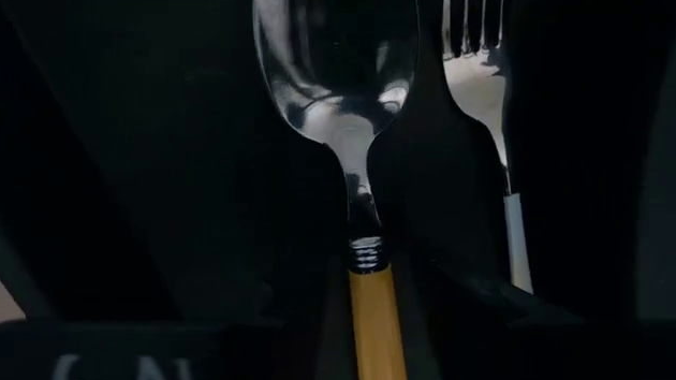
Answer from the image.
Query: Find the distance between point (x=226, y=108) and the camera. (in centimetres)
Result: 10.4 centimetres
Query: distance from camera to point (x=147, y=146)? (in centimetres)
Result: 10.4 centimetres
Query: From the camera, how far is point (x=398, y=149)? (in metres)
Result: 0.112 metres
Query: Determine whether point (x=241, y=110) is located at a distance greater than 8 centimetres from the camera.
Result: yes
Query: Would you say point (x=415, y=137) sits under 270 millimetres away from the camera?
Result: yes
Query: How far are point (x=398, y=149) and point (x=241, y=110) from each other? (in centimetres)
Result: 5.0 centimetres
